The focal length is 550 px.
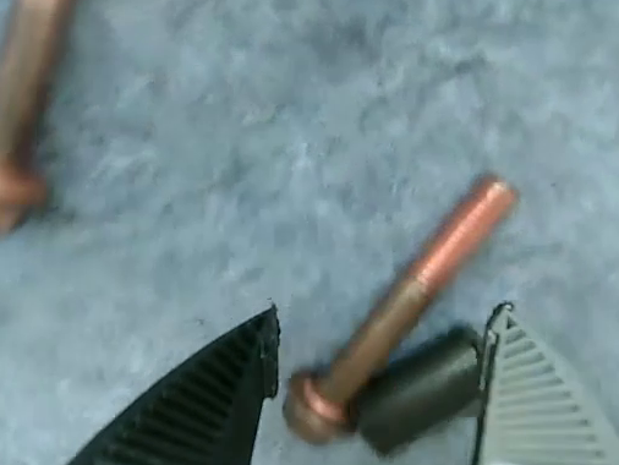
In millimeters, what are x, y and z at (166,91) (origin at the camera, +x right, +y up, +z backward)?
(-30, 30, -118)

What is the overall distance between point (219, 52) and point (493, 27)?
0.055m

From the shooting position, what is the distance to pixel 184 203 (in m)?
0.128

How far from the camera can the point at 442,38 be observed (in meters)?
0.110

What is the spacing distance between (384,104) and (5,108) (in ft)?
0.251

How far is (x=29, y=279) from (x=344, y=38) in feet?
0.316

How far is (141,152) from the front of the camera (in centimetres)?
12.4

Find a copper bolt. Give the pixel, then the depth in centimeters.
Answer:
[409, 302], 12.9 centimeters

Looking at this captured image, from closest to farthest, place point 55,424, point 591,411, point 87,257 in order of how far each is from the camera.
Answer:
point 591,411 < point 87,257 < point 55,424

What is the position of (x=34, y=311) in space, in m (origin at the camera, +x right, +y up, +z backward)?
(-0.071, -0.020, -0.143)

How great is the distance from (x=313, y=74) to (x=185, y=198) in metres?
0.041

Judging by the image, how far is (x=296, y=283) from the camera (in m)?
0.135

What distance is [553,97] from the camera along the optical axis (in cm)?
11.4

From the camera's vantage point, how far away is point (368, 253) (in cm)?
13.0

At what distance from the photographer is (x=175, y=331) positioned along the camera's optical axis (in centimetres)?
14.3

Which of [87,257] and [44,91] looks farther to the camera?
[87,257]

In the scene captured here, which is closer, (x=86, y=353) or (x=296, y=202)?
(x=296, y=202)

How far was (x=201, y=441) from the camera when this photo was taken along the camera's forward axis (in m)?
0.090

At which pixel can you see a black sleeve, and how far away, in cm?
(421, 392), 13.0 cm
